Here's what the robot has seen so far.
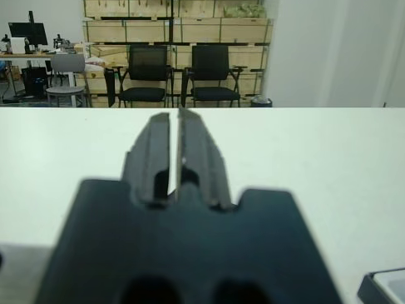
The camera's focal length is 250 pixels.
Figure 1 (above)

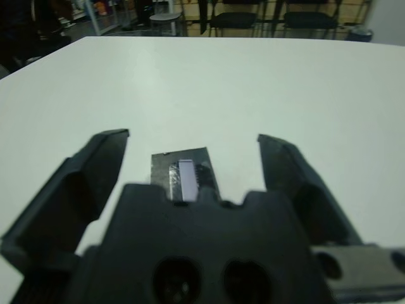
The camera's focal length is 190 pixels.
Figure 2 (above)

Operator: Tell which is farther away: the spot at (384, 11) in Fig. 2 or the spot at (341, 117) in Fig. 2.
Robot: The spot at (384, 11) in Fig. 2.
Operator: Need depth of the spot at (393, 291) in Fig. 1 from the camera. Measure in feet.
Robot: 0.6 feet.
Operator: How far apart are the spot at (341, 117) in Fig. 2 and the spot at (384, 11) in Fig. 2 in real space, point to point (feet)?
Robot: 7.9 feet.
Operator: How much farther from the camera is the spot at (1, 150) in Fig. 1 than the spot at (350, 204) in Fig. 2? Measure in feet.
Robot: 0.8 feet.
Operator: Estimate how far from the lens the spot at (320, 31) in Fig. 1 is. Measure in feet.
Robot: 7.7 feet.
